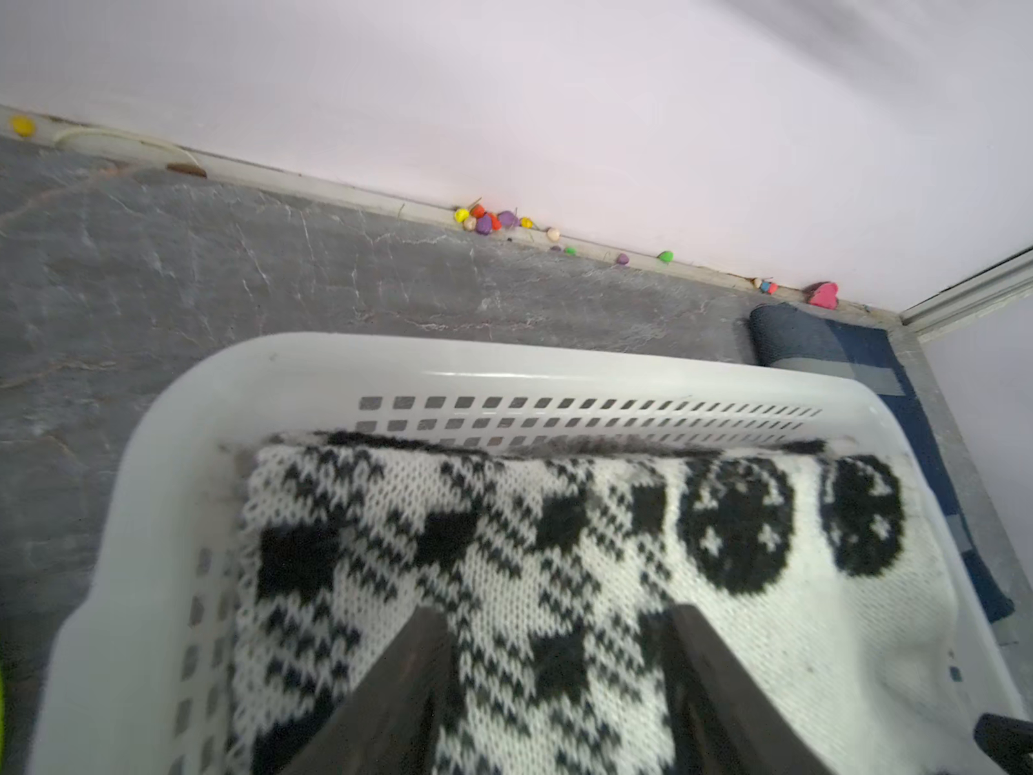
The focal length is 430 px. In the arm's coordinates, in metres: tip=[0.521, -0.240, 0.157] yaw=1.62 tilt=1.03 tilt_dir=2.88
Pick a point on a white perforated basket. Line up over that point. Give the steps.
White perforated basket: pixel (137, 692)
Spot straight below the gripper: (476, 627)
Error right in the image: about -0.075 m
Error up in the image: about -0.010 m
Image right, in the arm's axes = (cos(yaw), sin(yaw)) = (cos(1.62), sin(1.62)) = (-0.049, 0.999)
Image up, in the arm's axes = (-sin(yaw), cos(yaw)) = (-0.999, -0.049)
Move = error right * image right + error up * image up = -0.075 * (-0.049, 0.999) + (-0.010) * (-0.999, -0.049) = (0.014, -0.074) m
Target = tip + move = (0.521, -0.240) + (0.014, -0.074) = (0.535, -0.314) m
Length of the move = sqrt(0.014^2 + (-0.074)^2) = 0.075 m
Lined up already (within 0.02 m)? 0.075 >= 0.02, so no
